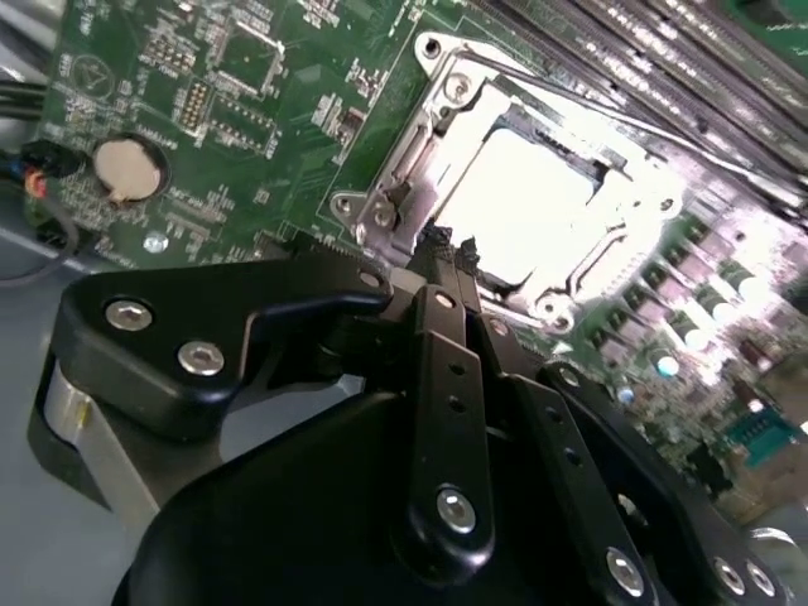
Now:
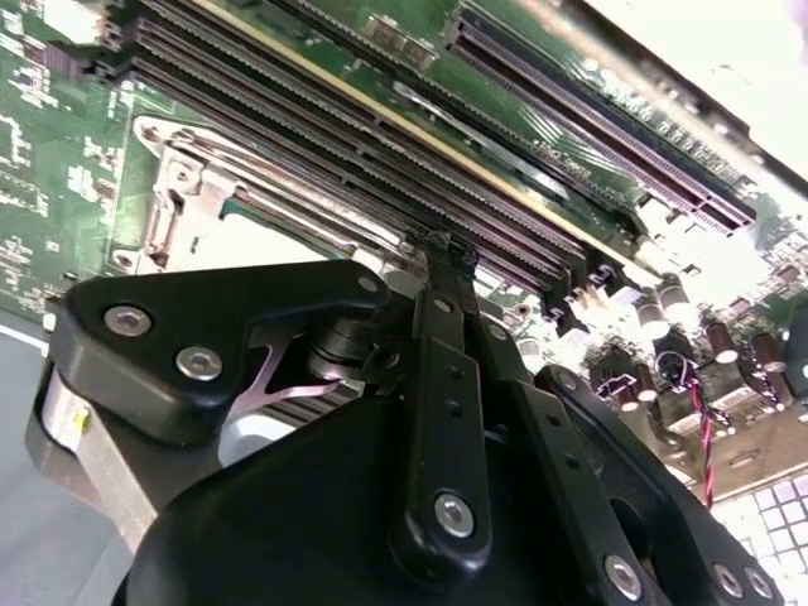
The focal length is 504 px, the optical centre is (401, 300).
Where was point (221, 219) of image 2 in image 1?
[485, 140]
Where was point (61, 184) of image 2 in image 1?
[304, 117]
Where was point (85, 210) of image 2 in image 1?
[318, 147]
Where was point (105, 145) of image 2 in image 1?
[371, 68]
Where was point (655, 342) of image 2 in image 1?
out of view
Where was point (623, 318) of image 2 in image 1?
out of view
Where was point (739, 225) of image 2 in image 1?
out of view
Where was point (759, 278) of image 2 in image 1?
out of view
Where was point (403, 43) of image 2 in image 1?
out of view
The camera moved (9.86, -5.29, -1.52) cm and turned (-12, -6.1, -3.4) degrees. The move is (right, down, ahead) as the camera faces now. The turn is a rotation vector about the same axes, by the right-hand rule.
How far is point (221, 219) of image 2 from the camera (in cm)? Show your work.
Same point in image 1: (485, 140)
Lens distortion: small
Without the rotation = (485, 140) rotated by (12, 6.1, 3.4) degrees = (567, 15)
Parallax in x = 567 - 221 = 346 px
Pixels from centre = 567 - 401 = 166 px
Depth = (focal length · move right - pixels from centre · move ahead) / parallax = (504 · 9.86 - 166 · (-1.52)) / 346 = (4969.44 - (-252.32)) / 346 = 5221.76 / 346 = 15.1 cm
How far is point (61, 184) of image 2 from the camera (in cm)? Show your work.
Same point in image 1: (304, 117)
Lens distortion: small
Without the rotation = (304, 117) rotated by (12, 6.1, 3.4) degrees = (367, -15)
Parallax in x = 367 - 61 = 306 px
Pixels from centre = 367 - 401 = -34 px
Depth = (focal length · move right - pixels from centre · move ahead) / parallax = (504 · 9.86 - (-34) · (-1.52)) / 306 = (4969.44 - 51.68) / 306 = 4917.76 / 306 = 16.1 cm
